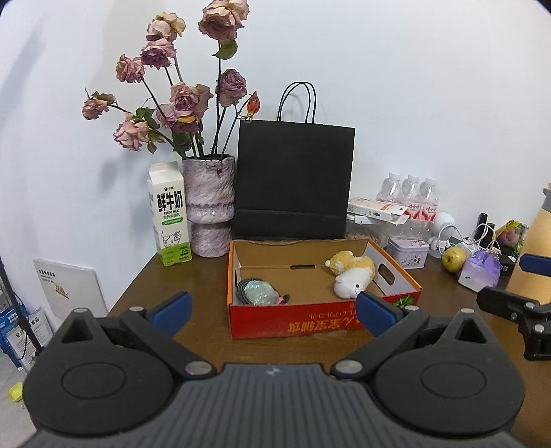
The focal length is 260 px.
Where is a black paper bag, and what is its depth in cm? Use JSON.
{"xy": [293, 171], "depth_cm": 54.6}
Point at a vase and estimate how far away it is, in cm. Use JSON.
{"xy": [207, 179], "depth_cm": 53.6}
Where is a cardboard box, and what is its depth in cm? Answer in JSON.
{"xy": [293, 266], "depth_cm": 59.1}
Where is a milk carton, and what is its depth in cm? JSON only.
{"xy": [165, 182], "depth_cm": 50.7}
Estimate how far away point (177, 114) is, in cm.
40.6
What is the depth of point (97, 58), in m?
0.517
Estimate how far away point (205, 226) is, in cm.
59.1
